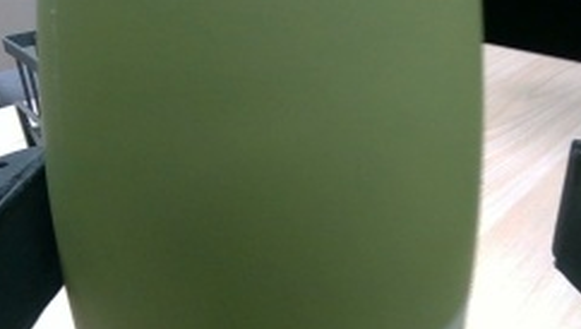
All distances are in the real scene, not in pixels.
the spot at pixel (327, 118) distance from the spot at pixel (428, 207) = 2 cm
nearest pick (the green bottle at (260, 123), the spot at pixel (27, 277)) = the green bottle at (260, 123)
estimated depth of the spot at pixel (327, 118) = 5 cm
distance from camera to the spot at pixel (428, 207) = 6 cm
